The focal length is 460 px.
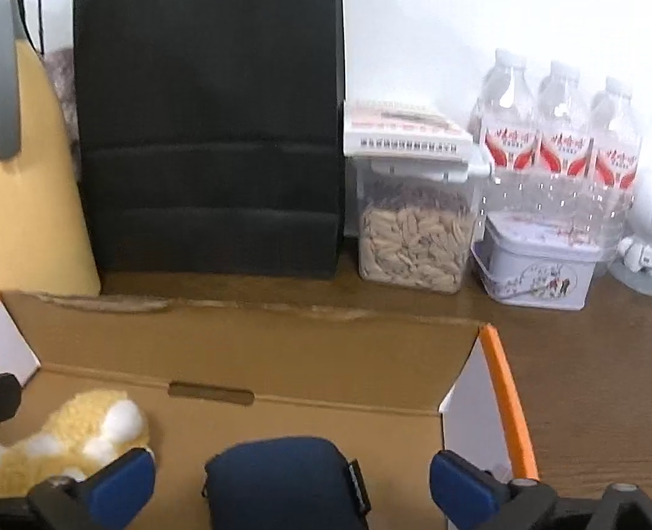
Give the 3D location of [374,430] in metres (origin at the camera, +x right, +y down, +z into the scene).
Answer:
(0.030, 0.097, 0.260)

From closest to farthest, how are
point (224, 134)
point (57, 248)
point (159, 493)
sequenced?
point (159, 493)
point (57, 248)
point (224, 134)

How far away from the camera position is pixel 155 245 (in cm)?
43.8

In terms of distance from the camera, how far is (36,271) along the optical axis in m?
0.317

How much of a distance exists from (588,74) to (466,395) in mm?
402

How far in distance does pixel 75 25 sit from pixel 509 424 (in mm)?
471

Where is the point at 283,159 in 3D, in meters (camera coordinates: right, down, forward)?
(-0.035, -0.092, 0.391)

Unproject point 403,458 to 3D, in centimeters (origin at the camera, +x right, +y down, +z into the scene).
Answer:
(4.5, 10.7, 24.1)

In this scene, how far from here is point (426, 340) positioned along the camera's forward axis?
0.811 ft

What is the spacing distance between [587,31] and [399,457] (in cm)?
47.1

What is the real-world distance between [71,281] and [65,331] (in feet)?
0.296

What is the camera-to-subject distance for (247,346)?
0.866 feet

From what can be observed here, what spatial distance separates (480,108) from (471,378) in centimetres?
31.3

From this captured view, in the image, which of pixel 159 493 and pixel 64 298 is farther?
pixel 64 298

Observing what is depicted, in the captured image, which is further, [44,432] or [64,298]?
[64,298]

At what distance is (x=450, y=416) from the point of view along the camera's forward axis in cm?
25.1

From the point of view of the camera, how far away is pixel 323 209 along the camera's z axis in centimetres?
40.6

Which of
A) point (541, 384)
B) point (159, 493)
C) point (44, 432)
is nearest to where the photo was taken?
point (44, 432)

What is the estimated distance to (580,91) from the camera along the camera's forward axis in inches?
16.56

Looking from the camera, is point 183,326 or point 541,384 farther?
point 541,384

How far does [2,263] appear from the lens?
0.977 feet

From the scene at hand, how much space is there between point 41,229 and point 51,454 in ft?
0.705

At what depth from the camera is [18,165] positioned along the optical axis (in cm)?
28.3
